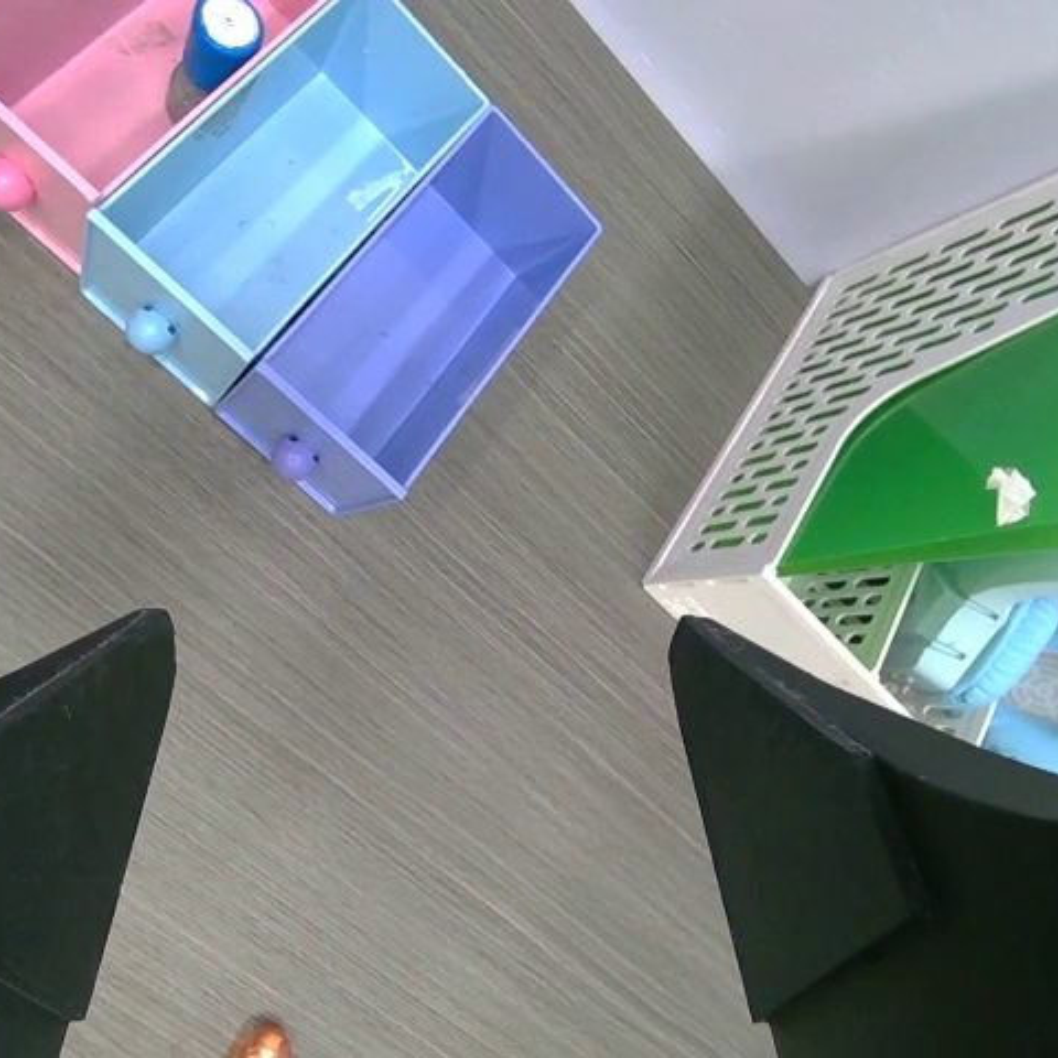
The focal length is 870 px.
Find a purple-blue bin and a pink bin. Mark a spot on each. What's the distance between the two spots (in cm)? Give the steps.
Purple-blue bin: pixel (364, 386), depth ~ 40.7 cm
Pink bin: pixel (49, 89), depth ~ 36.1 cm
Offset across the image ~ 17.6 cm
Depth offset = 40.7 - 36.1 = 4.6 cm
Straight-line distance = sqrt(offset across the image**2 + depth offset**2) = sqrt(17.6**2 + 4.6**2) = 18.2 cm
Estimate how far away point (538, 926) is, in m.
0.42
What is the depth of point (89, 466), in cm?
35.6
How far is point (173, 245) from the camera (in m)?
0.38
